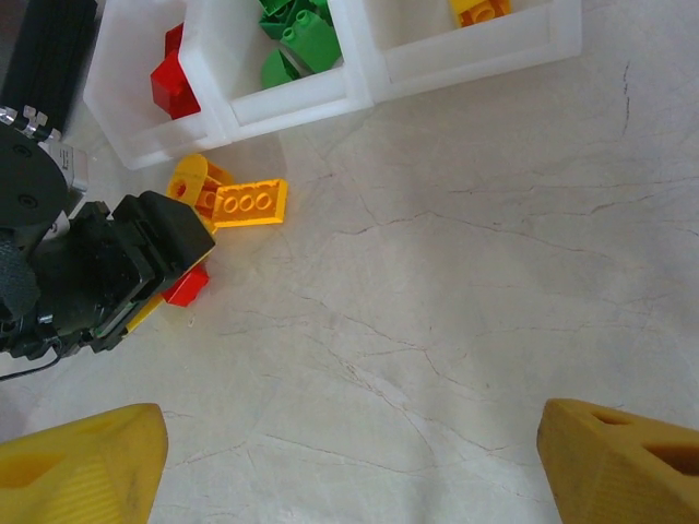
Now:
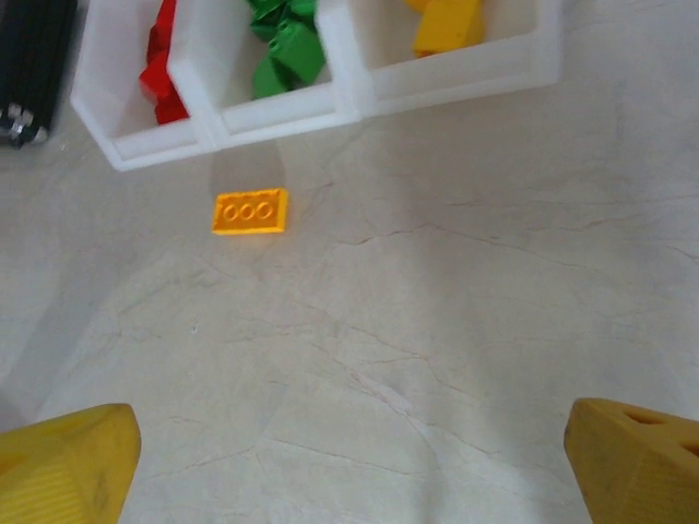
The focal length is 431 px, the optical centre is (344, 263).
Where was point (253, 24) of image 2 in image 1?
[264, 21]
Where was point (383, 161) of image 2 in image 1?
[384, 150]
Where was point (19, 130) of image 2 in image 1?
[33, 130]
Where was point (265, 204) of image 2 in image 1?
[265, 195]
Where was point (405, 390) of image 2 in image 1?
[402, 383]
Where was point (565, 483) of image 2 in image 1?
hidden
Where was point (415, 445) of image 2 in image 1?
[411, 442]
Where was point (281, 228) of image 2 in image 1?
[280, 219]
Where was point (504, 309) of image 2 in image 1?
[505, 297]
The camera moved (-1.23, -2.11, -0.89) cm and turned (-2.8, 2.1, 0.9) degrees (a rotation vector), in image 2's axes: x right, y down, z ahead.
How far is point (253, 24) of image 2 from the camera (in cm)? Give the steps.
In image 1: (264, 21)
Lens distortion: small
Without the rotation = (264, 21) rotated by (2.8, -2.1, -0.9) degrees = (241, -8)
Shift in y = -8 - 24 = -32 px
Pixels from centre = -8 - 263 = -271 px
Depth = (focal length * move down - pixels from centre * move ahead) / shift = (431 * (-2.11) - (-271) * (-0.89)) / (-32) = (-909.41 - 241.19) / (-32) = -1150.6 / (-32) = 36.0 cm
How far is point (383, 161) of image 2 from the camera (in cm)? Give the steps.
In image 1: (384, 150)
Lens distortion: small
Without the rotation = (384, 150) rotated by (2.8, -2.1, -0.9) degrees = (367, 127)
Shift in y = 127 - 161 = -34 px
Pixels from centre = 127 - 263 = -136 px
Depth = (focal length * move down - pixels from centre * move ahead) / shift = (431 * (-2.11) - (-136) * (-0.89)) / (-34) = (-909.41 - 121.04) / (-34) = -1030.45 / (-34) = 30.3 cm
